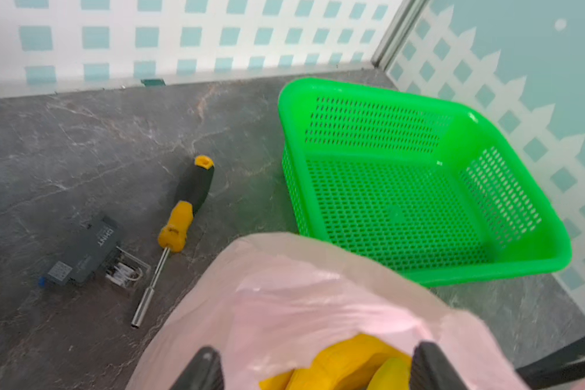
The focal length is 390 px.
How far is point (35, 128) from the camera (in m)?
0.414
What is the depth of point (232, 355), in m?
0.159
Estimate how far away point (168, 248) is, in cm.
38.0
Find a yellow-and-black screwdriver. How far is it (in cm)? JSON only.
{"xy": [195, 184], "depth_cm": 42.0}
